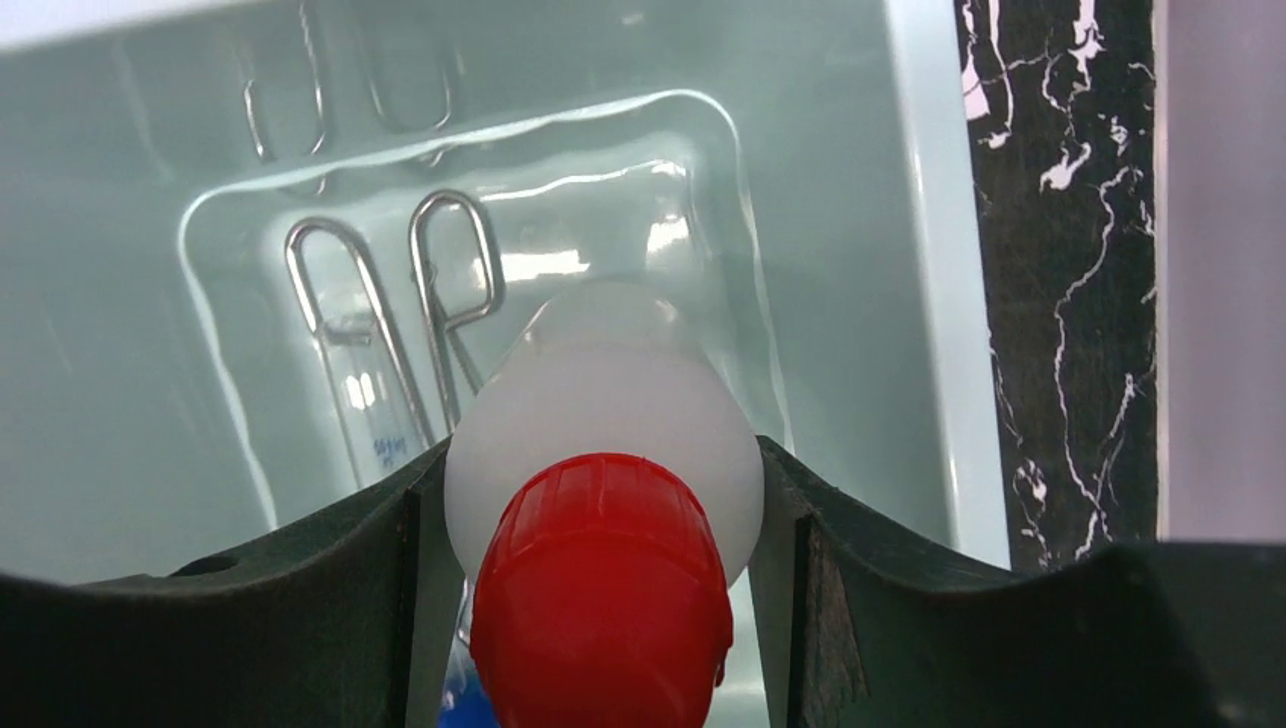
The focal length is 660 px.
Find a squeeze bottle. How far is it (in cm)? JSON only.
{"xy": [604, 466], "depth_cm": 9.3}
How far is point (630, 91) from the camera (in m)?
0.20
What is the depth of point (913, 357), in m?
0.13
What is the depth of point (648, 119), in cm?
22.1
